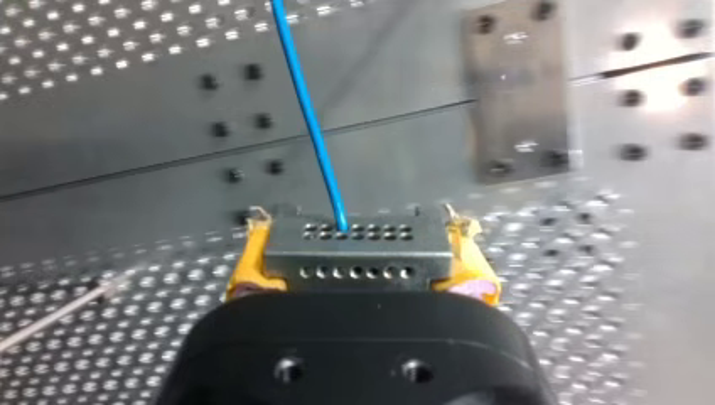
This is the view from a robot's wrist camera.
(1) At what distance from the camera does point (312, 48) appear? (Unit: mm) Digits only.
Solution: 333
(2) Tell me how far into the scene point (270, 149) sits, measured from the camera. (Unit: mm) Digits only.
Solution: 355
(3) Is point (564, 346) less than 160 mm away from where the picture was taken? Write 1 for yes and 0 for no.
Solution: 0
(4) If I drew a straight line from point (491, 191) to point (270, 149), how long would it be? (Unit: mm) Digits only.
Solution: 153
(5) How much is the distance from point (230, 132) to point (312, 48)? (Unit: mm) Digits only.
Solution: 83
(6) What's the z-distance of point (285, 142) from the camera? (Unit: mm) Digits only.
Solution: 353
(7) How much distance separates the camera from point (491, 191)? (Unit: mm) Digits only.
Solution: 331
